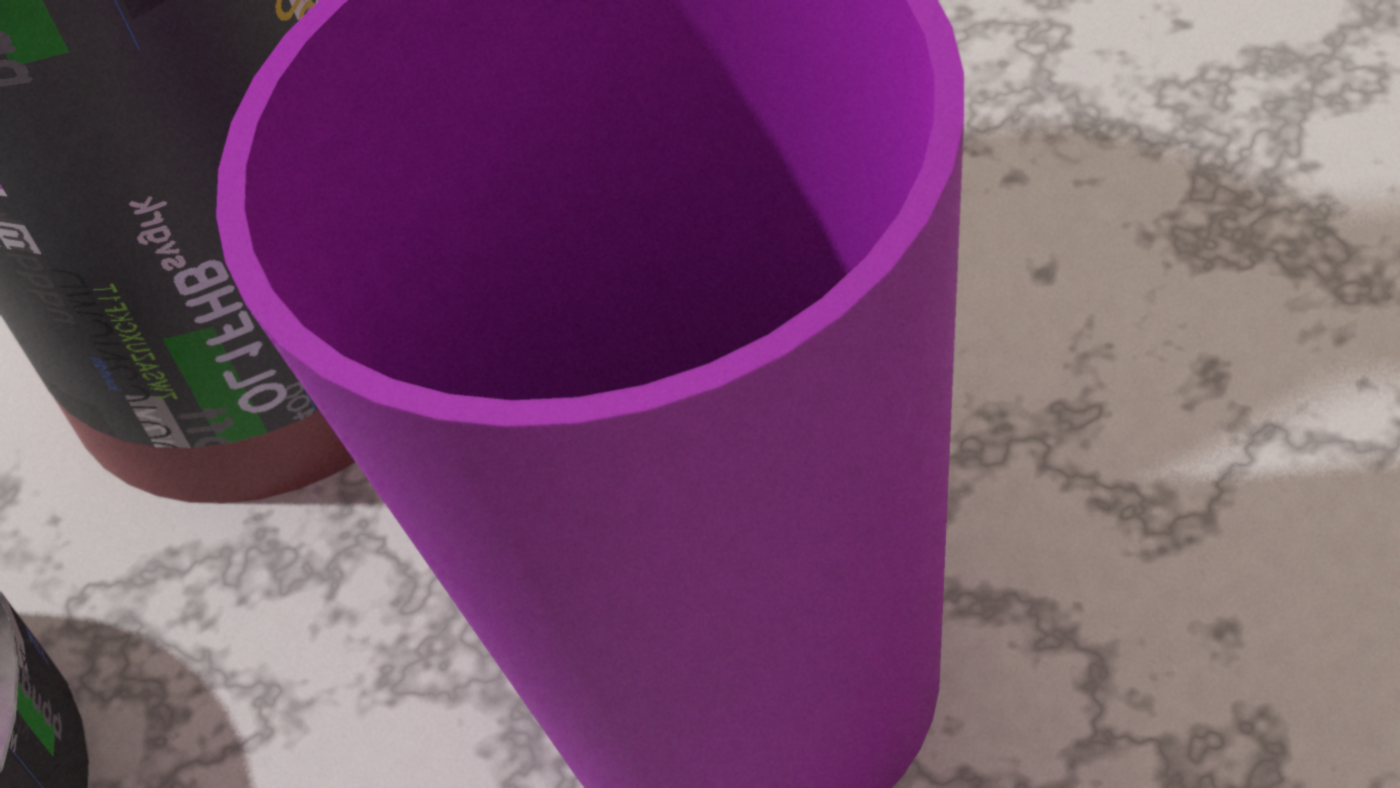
<question>Compute the depth of pixel x=426, y=26 in camera coordinates. I need it in millimeters.</question>
<answer>Around 261 mm</answer>
<question>Quick one: depth of pixel x=341, y=115? I need it in millimeters.</question>
<answer>Around 257 mm</answer>
<question>the depth at pixel x=848, y=234? I need it in millimeters.</question>
<answer>Around 279 mm</answer>
<question>Depth estimate for pixel x=829, y=151, please. I need it in millimeters.</question>
<answer>Around 271 mm</answer>
<question>In this picture, how far from the camera is pixel x=514, y=425? I need it in millimeters.</question>
<answer>Around 211 mm</answer>
<question>Can you tell me whether pixel x=364, y=398 or pixel x=1228, y=397 is closer to the camera?</question>
<answer>Pixel x=364, y=398</answer>
